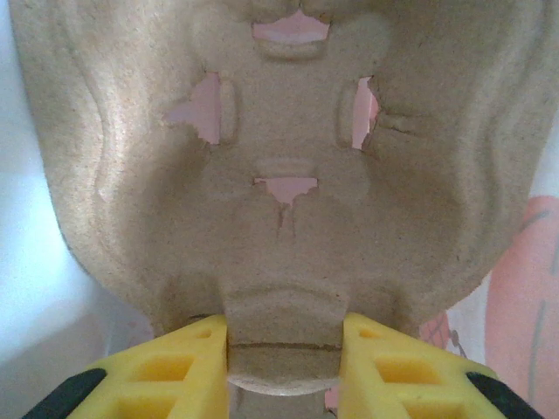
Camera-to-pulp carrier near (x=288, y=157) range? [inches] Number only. 4.1
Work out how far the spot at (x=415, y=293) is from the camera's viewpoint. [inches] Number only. 3.4
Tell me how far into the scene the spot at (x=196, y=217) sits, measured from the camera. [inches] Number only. 3.8
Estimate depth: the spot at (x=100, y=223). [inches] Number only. 3.1
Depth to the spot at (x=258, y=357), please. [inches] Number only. 3.3
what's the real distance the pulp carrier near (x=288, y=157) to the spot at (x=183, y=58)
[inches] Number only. 1.6
